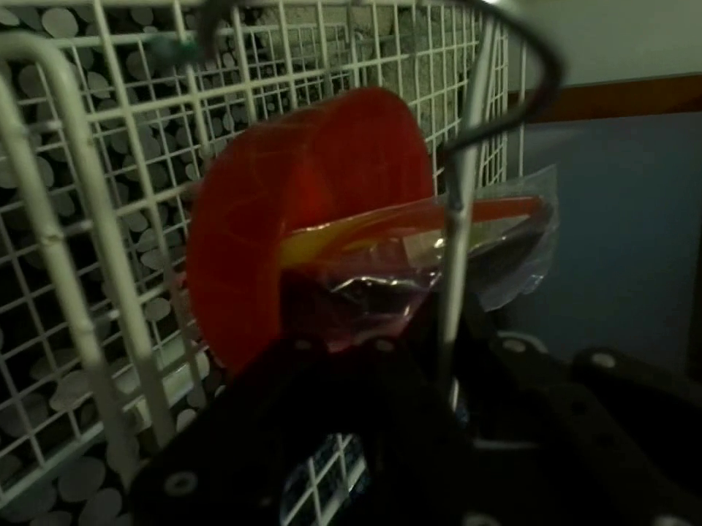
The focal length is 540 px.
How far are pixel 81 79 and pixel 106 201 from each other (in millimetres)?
443

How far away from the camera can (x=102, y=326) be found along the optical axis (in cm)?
52.3

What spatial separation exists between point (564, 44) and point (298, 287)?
116.6cm

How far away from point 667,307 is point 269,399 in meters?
1.42

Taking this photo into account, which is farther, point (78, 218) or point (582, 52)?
point (582, 52)

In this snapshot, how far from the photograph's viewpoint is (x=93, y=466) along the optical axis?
1.734 feet

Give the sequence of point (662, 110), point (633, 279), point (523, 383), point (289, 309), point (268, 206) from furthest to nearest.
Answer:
point (633, 279) > point (662, 110) > point (289, 309) > point (268, 206) > point (523, 383)

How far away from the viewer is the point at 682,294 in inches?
49.74

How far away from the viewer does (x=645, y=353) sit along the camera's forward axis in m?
1.38

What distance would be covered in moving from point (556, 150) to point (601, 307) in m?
0.43

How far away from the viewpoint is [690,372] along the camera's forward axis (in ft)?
4.38

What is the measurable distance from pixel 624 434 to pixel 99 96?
21.45 inches

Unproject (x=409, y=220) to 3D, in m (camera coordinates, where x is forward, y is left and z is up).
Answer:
(0.213, -0.023, 0.017)

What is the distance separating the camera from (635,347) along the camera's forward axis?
1.38 m

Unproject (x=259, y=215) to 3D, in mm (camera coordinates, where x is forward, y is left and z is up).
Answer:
(152, 26, 14)

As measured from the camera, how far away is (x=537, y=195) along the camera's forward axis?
0.778ft

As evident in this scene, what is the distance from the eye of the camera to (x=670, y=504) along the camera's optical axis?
72mm

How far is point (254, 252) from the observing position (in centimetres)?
15.2

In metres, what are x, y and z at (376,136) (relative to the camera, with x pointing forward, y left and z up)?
(0.195, -0.009, 0.046)

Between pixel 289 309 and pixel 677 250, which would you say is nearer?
pixel 289 309

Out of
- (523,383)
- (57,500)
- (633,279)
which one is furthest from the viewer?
(633,279)

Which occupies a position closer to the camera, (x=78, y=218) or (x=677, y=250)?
(x=78, y=218)

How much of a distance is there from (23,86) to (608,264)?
1.25 metres
